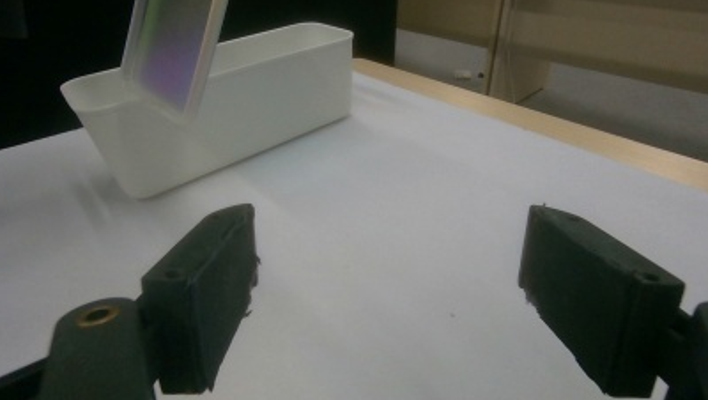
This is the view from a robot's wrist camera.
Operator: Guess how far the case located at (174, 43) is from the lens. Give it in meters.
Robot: 0.255 meters
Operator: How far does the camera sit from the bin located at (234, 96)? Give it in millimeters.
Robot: 346 millimeters
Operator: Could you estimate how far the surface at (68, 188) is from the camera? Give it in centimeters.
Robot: 36.3 centimeters
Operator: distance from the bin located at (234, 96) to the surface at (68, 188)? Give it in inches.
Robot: 7.3 inches
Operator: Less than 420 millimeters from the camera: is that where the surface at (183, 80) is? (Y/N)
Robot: Y
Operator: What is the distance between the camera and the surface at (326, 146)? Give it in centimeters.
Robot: 40.8 centimeters
